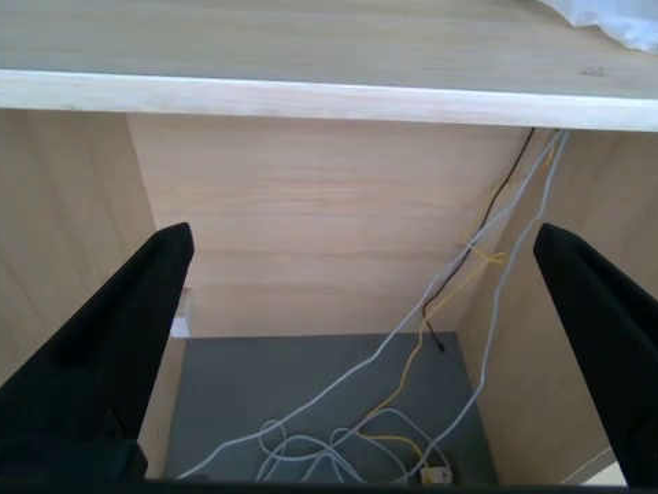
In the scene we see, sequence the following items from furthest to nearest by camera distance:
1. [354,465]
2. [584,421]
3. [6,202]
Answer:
[354,465] → [584,421] → [6,202]

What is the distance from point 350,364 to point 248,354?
0.265m

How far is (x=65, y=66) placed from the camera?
21.8 centimetres

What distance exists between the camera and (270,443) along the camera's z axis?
1.047m

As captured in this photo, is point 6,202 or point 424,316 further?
point 424,316

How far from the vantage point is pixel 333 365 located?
1177mm

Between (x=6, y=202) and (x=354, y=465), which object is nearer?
(x=6, y=202)

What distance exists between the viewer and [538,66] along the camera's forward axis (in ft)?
0.870

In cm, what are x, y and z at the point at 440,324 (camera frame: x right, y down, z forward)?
(30.7, 21.5, 123.1)

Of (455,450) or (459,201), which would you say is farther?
(455,450)

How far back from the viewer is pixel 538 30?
0.304m

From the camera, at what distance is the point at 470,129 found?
0.818m

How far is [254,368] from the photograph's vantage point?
1159mm

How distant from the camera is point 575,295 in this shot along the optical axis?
0.106 metres

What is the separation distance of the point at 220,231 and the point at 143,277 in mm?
854

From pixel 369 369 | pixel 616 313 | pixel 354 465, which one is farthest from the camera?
pixel 369 369

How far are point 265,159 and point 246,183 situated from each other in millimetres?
64

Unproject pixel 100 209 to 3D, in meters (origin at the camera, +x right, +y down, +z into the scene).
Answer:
(-0.318, -0.051, 0.646)

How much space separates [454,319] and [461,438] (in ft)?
0.983

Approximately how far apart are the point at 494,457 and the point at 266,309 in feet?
2.113

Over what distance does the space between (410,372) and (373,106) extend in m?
1.041

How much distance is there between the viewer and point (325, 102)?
233 millimetres

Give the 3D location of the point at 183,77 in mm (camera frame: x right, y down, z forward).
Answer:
(-69, -80, 219)
